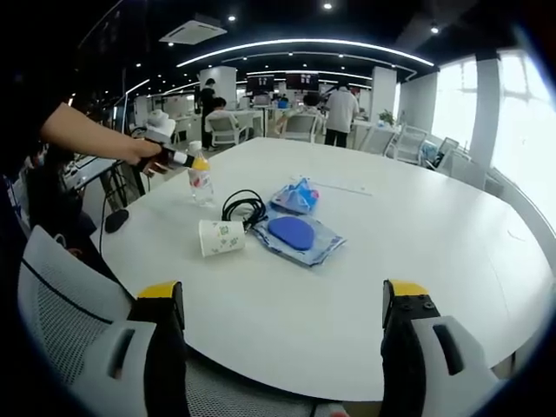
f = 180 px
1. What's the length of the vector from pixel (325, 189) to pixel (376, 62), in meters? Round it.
The estimated distance from pixel (376, 62) to pixel (325, 189) is 5.83 m.
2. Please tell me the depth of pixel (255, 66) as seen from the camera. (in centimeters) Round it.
From the viewpoint of this photo, pixel (255, 66) is 503 cm away.
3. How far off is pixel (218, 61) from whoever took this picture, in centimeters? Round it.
The z-distance from the camera to pixel (218, 61) is 425 cm.
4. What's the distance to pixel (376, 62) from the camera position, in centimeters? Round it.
The camera is separated from pixel (376, 62) by 367 cm.
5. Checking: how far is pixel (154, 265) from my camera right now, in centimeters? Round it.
Seen from the camera, pixel (154, 265) lies at a depth of 29 cm.
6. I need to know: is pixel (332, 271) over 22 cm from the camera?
yes
